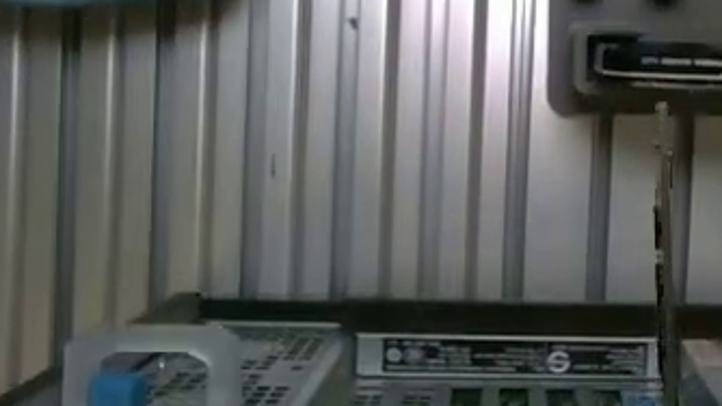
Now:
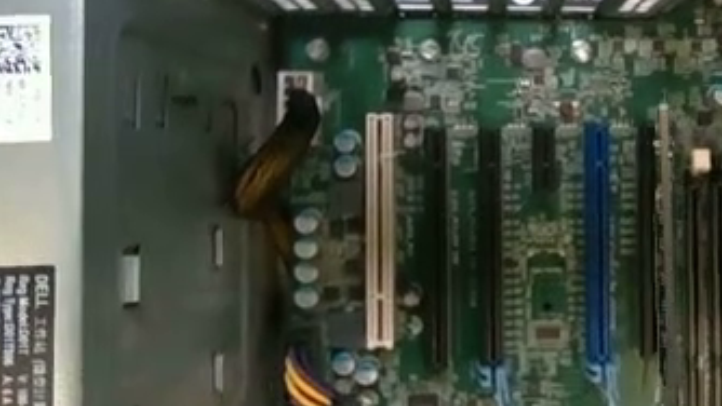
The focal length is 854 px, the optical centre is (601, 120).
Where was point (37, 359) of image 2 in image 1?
out of view
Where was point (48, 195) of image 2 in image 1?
out of view
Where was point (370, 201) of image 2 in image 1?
out of view
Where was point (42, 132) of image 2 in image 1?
out of view
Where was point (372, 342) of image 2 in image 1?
out of view
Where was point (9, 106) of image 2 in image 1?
out of view
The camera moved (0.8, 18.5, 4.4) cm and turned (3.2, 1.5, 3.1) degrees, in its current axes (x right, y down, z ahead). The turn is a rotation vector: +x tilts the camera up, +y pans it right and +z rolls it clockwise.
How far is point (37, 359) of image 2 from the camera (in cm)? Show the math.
Same point in image 1: out of view, so can't triangulate
Estimated depth ≈ 17.0 cm
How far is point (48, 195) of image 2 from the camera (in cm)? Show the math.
Same point in image 1: out of view, so can't triangulate
Estimated depth ≈ 17.1 cm
